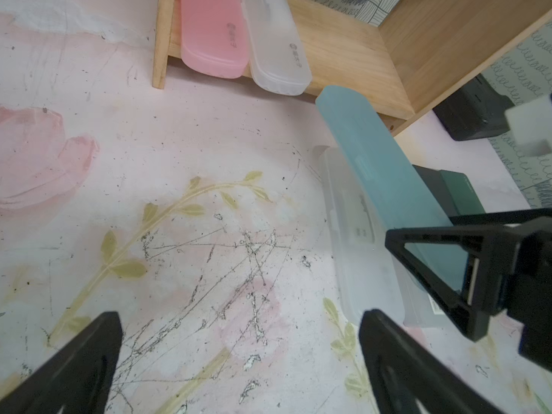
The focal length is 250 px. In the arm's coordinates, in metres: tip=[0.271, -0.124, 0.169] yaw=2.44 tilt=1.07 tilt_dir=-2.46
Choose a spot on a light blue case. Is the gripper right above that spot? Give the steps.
Light blue case: at (382, 180)
Spot straight below the gripper: (183, 341)
Error right in the picture ≈ 0.151 m
Error up in the picture ≈ 0.117 m
Picture right, in the arm's axes = (cos(yaw), sin(yaw)) = (cos(2.44), sin(2.44)) = (-0.764, 0.645)
Picture up, in the arm's axes = (-sin(yaw), cos(yaw)) = (-0.645, -0.764)
Move = error right × picture right + error up × picture up = 0.151 × (-0.764, 0.645) + 0.117 × (-0.645, -0.764) = (-0.191, 0.008) m
New position = tip + move = (0.271, -0.124) + (-0.191, 0.008) = (0.080, -0.116) m
Distance to move = √((-0.191)² + 0.008²) = 0.191 m
Lined up (within 0.02 m)? 0.191 ≥ 0.02, so no
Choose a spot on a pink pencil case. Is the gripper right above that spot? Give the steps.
Pink pencil case: at (210, 23)
Spot straight below the gripper: (183, 341)
Error right in the picture ≈ -0.018 m, after correcting for the viewing angle (in raw pixels, the point is right of the landing spot)
Error up in the picture ≈ 0.279 m
Picture right, in the arm's axes = (cos(yaw), sin(yaw)) = (cos(2.44), sin(2.44)) = (-0.764, 0.645)
Picture up, in the arm's axes = (-sin(yaw), cos(yaw)) = (-0.645, -0.764)
Move = error right × picture right + error up × picture up = -0.018 × (-0.764, 0.645) + 0.279 × (-0.645, -0.764) = (-0.166, -0.225) m
New position = tip + move = (0.271, -0.124) + (-0.166, -0.225) = (0.105, -0.349) m
Distance to move = √((-0.166)² + (-0.225)²) = 0.280 m
Lined up (within 0.02 m)? 0.280 ≥ 0.02, so no
